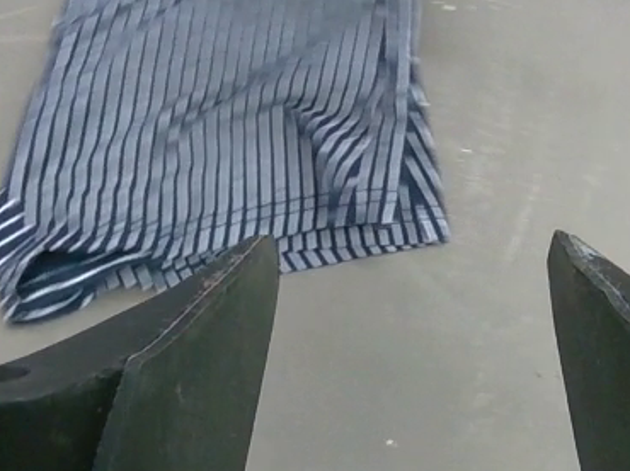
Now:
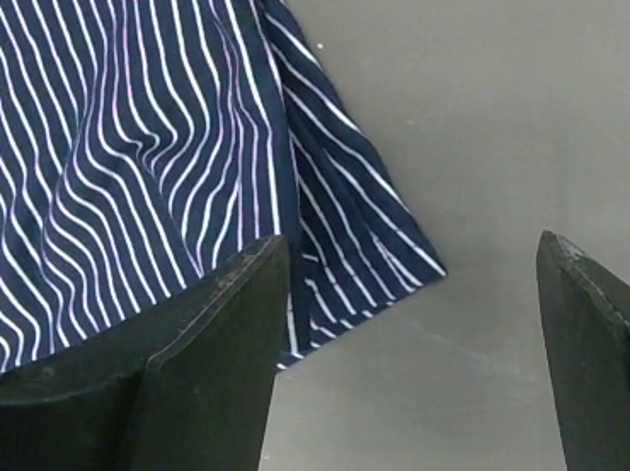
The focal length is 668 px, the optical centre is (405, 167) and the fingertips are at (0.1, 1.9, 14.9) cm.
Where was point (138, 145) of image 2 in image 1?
[294, 101]
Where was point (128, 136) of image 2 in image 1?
[290, 94]
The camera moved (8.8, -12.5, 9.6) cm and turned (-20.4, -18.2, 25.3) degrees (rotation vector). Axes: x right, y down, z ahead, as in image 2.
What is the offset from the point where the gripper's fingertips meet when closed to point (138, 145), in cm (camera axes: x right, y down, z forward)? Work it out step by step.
Same point in image 1: (294, 101)
Lens distortion: small
Without the rotation = (294, 101) rotated by (20.4, 18.2, -25.3) degrees = (428, -138)
Parallax in x = 428 - 138 = 290 px
Pixels from centre = 428 - 405 = 23 px
Depth = (focal length * move right - pixels from centre * move ahead) / parallax = (668 * 8.8 - 23 * 9.6) / 290 = (5878.4 - 220.8) / 290 = 5657.6 / 290 = 19.5 cm
Right of the camera = (x - centre x) * depth / focal length = (138 - 405) * 19.5 / 668 = -7.8 cm
Down from the camera = (y - centre y) * depth / focal length = (145 - 167) * 19.5 / 668 = -0.6 cm
Offset = (right, down, depth) - fingertips = (-7.8, -0.6, 19.5) - (0.1, 1.9, 14.9) = (-7.9, -2.5, 4.6) cm
Would closing now pinch that exact spot? no
